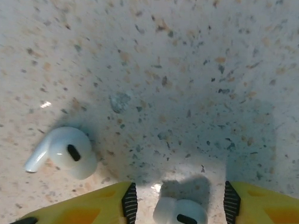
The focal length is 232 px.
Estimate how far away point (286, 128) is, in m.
0.09
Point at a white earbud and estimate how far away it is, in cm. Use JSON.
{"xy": [180, 218], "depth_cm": 9.0}
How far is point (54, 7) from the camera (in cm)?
8.4
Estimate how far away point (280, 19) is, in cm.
7.7
